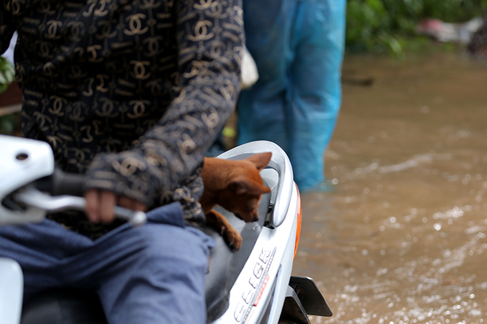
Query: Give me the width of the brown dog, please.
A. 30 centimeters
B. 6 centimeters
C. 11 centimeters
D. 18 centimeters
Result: C
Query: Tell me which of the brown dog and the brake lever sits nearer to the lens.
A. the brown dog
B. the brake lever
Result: B
